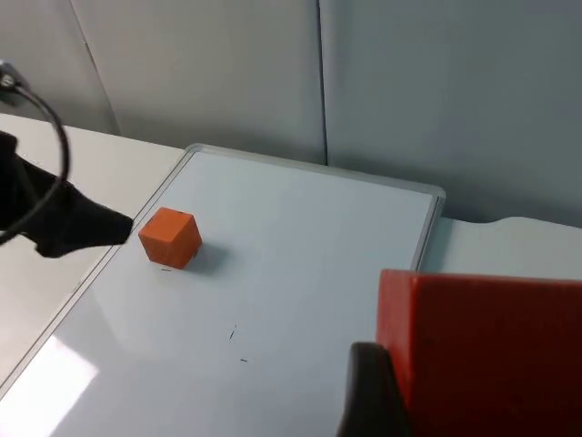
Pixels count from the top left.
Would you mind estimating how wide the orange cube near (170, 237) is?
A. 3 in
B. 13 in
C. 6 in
A
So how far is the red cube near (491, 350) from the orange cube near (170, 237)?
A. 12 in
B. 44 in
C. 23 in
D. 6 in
C
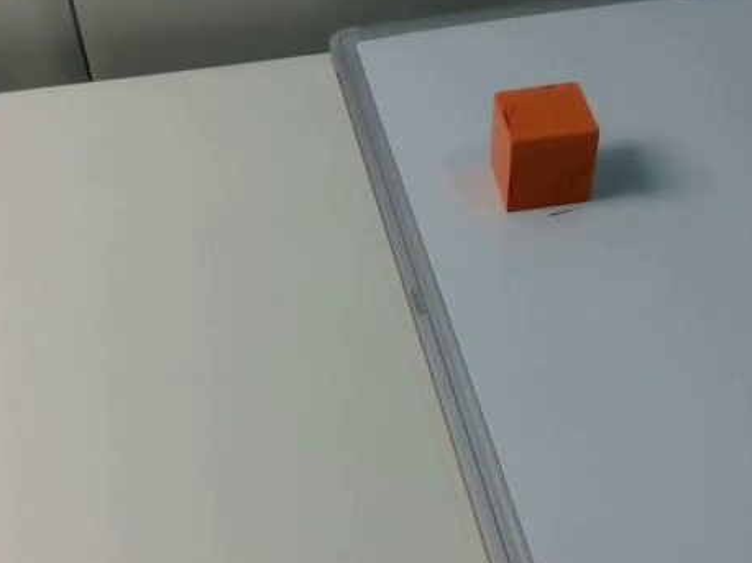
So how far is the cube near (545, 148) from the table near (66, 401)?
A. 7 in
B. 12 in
B
